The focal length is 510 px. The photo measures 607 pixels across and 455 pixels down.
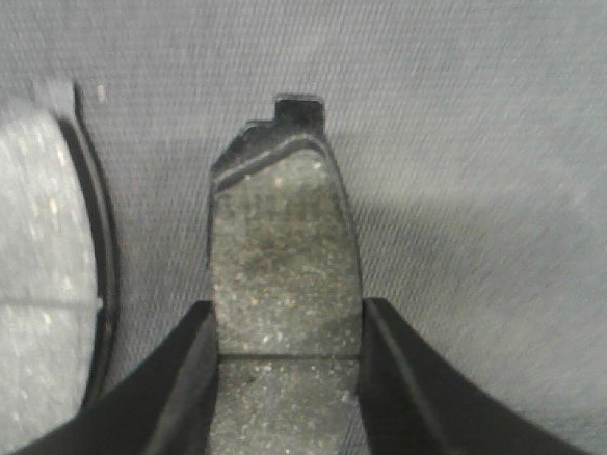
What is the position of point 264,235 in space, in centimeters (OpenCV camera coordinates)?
(-0.8, 0.2, 10.6)

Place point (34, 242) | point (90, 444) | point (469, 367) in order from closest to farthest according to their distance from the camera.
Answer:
point (90, 444)
point (34, 242)
point (469, 367)

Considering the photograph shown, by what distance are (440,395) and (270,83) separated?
0.101 meters

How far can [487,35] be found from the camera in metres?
0.150

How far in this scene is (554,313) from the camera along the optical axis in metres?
0.167

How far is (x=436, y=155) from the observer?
155mm

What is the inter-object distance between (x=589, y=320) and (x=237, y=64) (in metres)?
0.135

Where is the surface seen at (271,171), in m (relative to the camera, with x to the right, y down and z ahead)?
(-0.006, -0.011, 0.103)

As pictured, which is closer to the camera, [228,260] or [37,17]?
[228,260]

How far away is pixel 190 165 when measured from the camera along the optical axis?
0.150 metres

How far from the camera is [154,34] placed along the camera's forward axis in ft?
0.469

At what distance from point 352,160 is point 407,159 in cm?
1.7

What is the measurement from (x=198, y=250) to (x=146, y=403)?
0.084m

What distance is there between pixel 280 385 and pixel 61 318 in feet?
0.224

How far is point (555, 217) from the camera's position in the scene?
0.531ft

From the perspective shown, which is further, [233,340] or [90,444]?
[233,340]

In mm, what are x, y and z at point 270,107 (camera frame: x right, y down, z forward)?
(-10, -35, 149)

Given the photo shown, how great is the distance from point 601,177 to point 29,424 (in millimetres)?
181

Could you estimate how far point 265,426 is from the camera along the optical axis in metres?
0.119

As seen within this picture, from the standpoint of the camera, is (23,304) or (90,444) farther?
(23,304)

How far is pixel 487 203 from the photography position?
15.9 cm

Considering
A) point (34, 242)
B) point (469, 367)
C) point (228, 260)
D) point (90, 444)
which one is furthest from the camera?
point (469, 367)

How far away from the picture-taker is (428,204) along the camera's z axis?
15.8 cm
